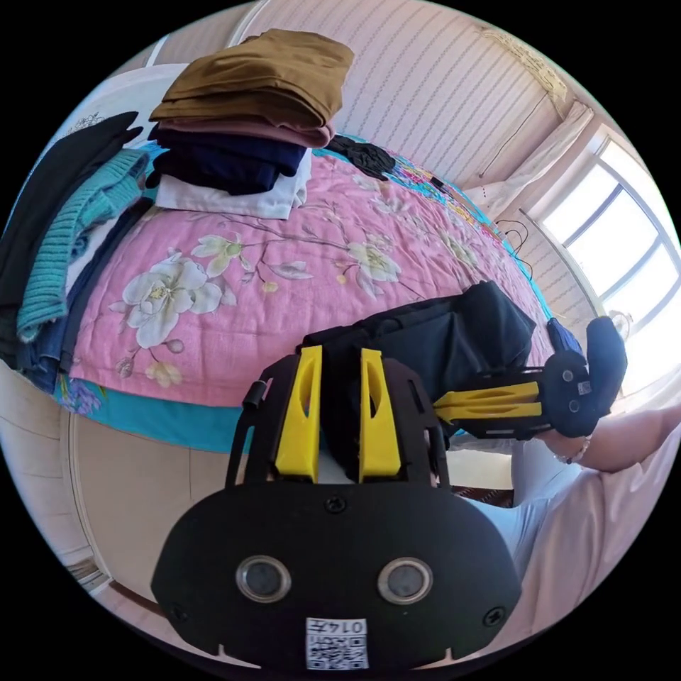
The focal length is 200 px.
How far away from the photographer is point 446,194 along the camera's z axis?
36.99 inches

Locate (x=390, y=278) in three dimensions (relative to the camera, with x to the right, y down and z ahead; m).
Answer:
(0.078, -0.110, 0.305)

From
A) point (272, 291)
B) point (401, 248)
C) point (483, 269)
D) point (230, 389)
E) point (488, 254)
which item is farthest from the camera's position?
point (488, 254)

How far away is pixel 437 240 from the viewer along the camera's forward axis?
48.7cm

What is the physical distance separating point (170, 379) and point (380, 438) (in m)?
0.210

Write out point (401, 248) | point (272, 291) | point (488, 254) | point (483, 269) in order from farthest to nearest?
point (488, 254)
point (483, 269)
point (401, 248)
point (272, 291)

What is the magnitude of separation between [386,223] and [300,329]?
35.8 centimetres

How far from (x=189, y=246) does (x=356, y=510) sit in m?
0.316

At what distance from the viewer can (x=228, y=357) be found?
0.184 meters

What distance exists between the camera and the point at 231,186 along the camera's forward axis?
0.208 meters

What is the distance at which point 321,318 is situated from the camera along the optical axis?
23.2cm

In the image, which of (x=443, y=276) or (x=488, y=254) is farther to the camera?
(x=488, y=254)

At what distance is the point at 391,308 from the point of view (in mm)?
279

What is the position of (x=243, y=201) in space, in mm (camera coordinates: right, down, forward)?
(-155, -229, 243)

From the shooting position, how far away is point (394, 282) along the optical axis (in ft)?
0.999

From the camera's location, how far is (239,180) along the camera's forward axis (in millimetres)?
200

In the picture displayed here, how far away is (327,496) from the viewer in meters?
0.047

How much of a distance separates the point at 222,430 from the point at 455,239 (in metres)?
0.778

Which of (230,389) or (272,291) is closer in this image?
(230,389)

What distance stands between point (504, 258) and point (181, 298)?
3.815 ft

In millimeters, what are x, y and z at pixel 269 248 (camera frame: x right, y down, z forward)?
(-100, -135, 245)

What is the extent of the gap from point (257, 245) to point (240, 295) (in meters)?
0.087

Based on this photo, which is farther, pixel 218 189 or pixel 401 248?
pixel 401 248
